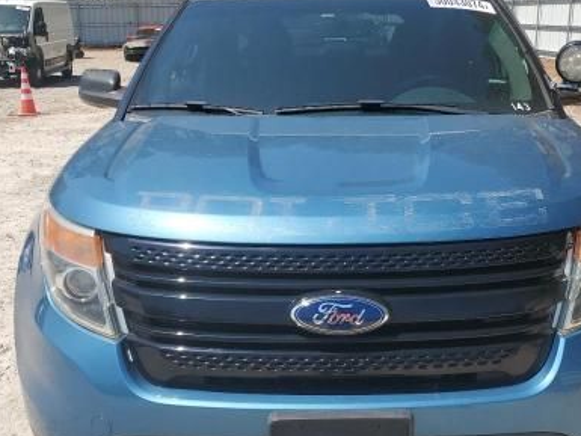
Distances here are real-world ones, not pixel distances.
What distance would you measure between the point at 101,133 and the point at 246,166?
884 mm

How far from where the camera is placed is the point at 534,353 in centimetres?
213

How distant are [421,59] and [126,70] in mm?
24773

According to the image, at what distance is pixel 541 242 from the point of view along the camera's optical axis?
6.99 ft

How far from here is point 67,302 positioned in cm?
231

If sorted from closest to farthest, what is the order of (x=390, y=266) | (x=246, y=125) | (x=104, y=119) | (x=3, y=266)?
(x=390, y=266)
(x=246, y=125)
(x=3, y=266)
(x=104, y=119)

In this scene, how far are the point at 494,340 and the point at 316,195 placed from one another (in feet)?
2.02

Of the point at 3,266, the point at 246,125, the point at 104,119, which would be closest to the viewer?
the point at 246,125

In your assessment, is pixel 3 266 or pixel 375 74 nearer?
pixel 375 74

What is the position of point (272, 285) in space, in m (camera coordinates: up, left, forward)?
(-0.18, 0.05, 2.11)

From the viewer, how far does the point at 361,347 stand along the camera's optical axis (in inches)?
83.4

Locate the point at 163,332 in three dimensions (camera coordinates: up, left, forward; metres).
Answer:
(-0.31, 0.34, 2.19)

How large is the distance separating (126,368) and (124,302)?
0.58 ft

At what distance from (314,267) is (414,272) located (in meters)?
0.26

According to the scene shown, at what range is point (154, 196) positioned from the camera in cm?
230

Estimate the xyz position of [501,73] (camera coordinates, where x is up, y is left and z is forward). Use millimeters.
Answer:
(618, -901, 3458)

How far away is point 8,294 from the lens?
5169mm

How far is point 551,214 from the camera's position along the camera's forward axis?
216 cm

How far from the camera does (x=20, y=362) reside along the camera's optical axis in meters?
2.42

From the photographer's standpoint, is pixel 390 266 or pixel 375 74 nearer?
pixel 390 266

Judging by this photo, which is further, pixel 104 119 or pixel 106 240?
pixel 104 119

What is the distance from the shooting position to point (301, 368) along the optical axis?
2.13 meters

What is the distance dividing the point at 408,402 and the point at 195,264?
66 centimetres
